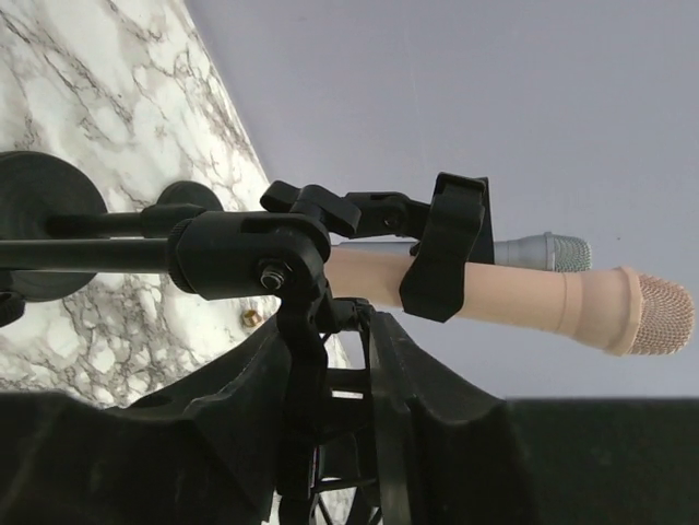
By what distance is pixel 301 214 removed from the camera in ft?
0.355

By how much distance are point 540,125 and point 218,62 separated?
0.398 metres

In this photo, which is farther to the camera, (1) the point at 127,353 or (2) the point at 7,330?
(1) the point at 127,353

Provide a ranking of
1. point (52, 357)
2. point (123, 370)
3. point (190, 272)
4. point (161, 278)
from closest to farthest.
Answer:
point (190, 272) → point (52, 357) → point (123, 370) → point (161, 278)

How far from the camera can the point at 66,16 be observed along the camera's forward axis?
0.339 meters

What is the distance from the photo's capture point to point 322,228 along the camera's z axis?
0.108 m

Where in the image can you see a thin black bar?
[300, 373]

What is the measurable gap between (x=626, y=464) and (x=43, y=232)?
1.202ft

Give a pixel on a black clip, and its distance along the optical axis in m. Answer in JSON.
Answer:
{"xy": [448, 252], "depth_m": 0.224}

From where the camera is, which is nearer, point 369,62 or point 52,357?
point 52,357

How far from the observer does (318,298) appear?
0.112 m

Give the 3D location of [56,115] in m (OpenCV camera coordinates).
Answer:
(-0.232, -0.119, 0.331)

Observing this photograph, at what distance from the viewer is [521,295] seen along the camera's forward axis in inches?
9.24

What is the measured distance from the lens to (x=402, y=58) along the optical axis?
1.576 feet

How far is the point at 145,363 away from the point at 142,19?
0.336m

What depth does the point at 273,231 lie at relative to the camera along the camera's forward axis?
0.348ft

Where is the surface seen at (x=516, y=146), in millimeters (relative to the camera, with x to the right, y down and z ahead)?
(202, -150, 526)

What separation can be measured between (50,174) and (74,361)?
149 mm

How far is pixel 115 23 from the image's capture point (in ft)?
1.257
